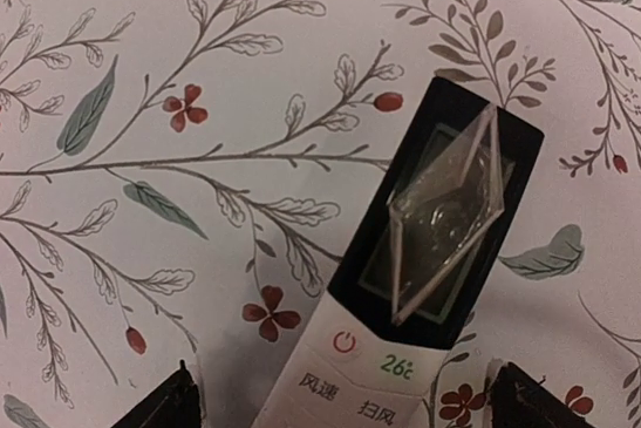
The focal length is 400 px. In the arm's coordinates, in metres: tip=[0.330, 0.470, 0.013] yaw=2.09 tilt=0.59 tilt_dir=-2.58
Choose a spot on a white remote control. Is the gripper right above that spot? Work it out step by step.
White remote control: pixel (359, 371)
Going straight down, the gripper lands at: (344, 390)
Offset right in the image ≈ 0.004 m
Offset up in the image ≈ 0.009 m
Image right, in the arm's axes = (cos(yaw), sin(yaw)) = (cos(2.09), sin(2.09)) = (-0.496, 0.868)
Image up, in the arm's axes = (-sin(yaw), cos(yaw)) = (-0.868, -0.496)
Move = offset right * image right + offset up * image up = 0.004 * (-0.496, 0.868) + 0.009 * (-0.868, -0.496) = (-0.010, -0.001) m
Goal = tip + move = (0.330, 0.470) + (-0.010, -0.001) = (0.320, 0.469) m
Distance to move = sqrt((-0.010)^2 + (-0.001)^2) = 0.010 m
Lined up (within 0.02 m)? 0.010 < 0.02, so yes
